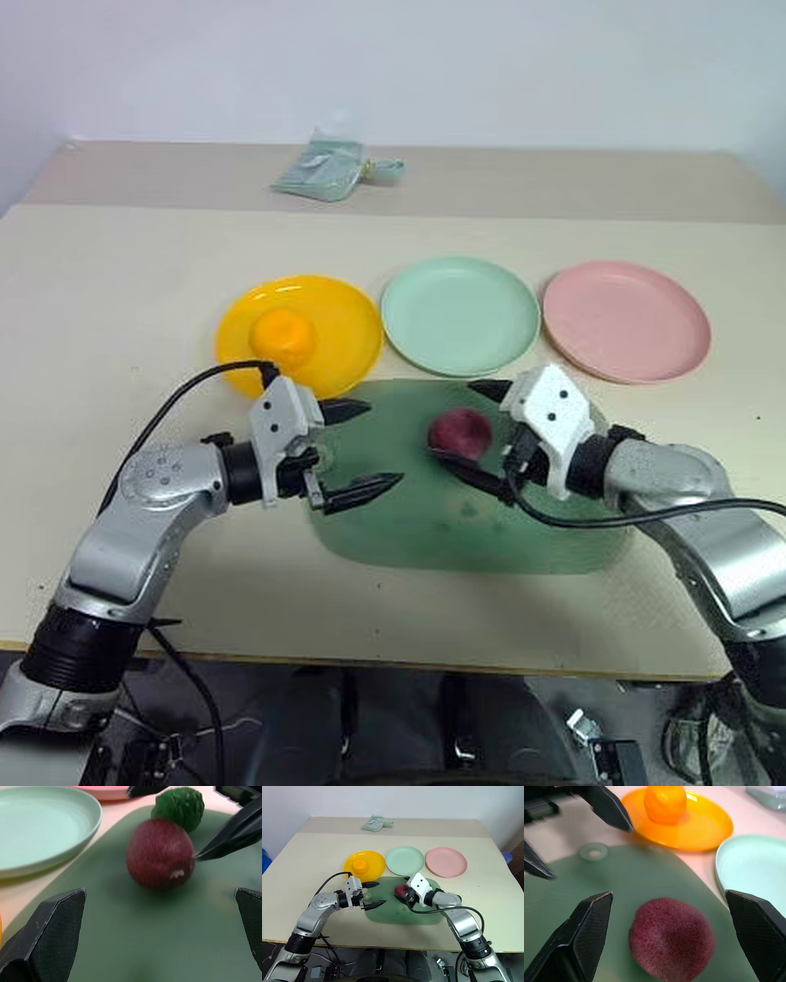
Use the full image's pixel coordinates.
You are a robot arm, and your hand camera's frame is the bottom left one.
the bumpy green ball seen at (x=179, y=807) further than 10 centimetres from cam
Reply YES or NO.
YES.
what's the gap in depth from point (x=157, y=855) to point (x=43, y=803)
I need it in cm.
16.3 centimetres.
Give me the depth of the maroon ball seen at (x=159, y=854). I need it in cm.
16.4 centimetres.
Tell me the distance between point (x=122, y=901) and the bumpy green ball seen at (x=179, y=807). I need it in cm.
11.9 centimetres.
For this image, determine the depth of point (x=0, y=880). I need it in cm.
21.9 centimetres.
